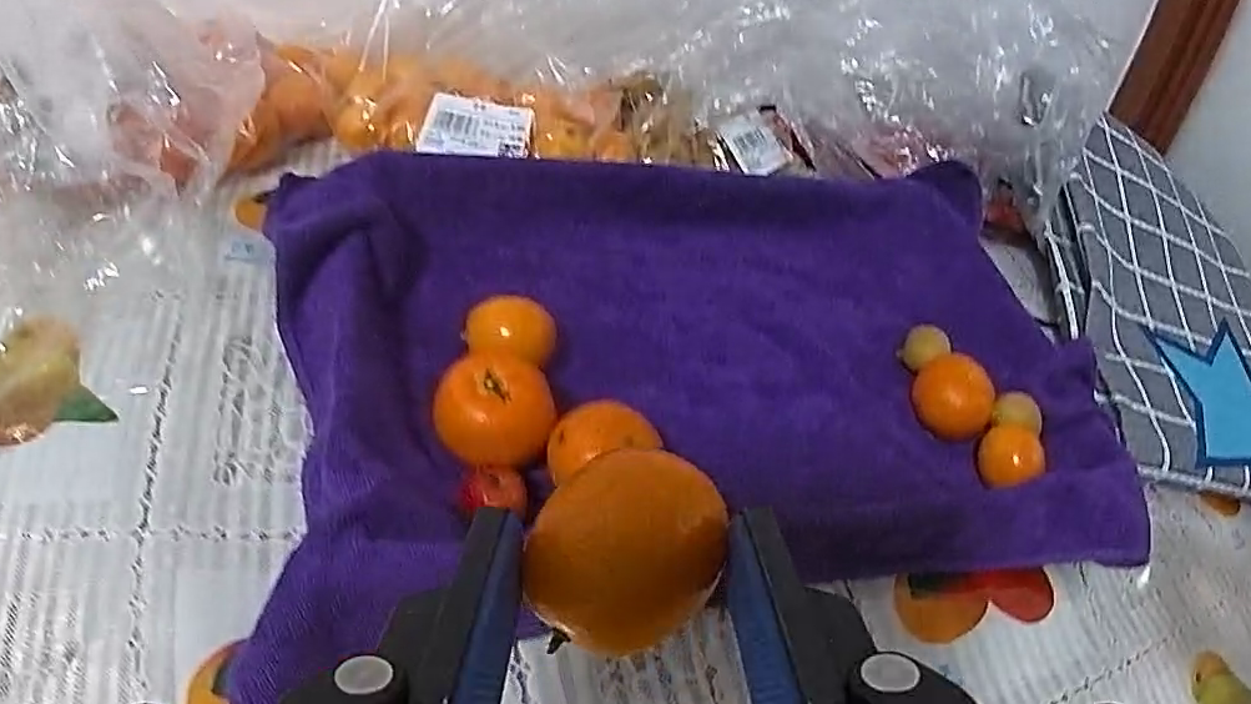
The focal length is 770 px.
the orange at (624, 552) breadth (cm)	3.1
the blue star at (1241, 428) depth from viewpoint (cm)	36.1
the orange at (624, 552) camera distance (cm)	11.6
